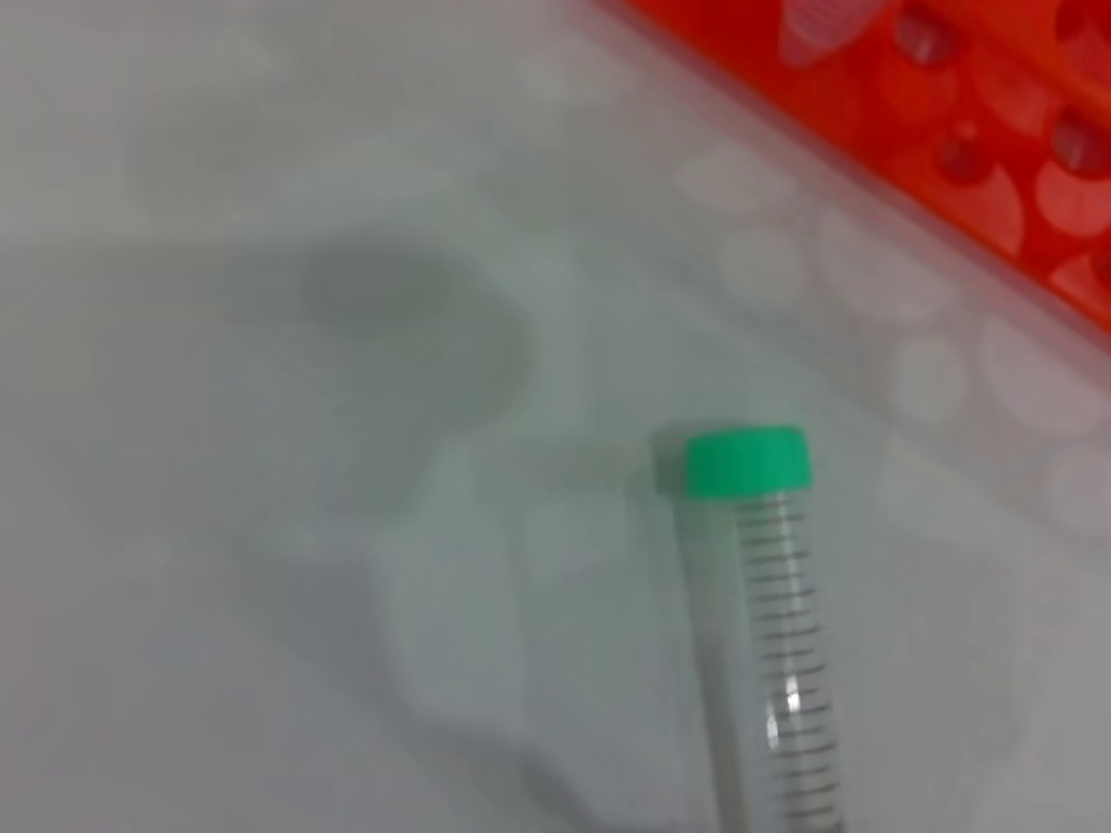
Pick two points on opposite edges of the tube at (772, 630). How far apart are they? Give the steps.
Real size ≈ 2.4 cm
Opposite edges: (694, 638), (822, 626)
Size in pixels = √((822 − 694)² + (638 − 626)²) = 129 px
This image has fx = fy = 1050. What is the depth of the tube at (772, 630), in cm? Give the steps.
Depth = focal length × real size ÷ size in pixels = 1050 × 2.4 ÷ 129 = 19.5 cm
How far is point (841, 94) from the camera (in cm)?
19.2
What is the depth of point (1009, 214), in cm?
19.2
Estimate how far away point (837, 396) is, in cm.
20.3
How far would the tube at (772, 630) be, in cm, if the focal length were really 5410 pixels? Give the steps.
Depth = focal length × real size ÷ size in pixels = 5410 × 2.4 ÷ 129 = 100.7 cm
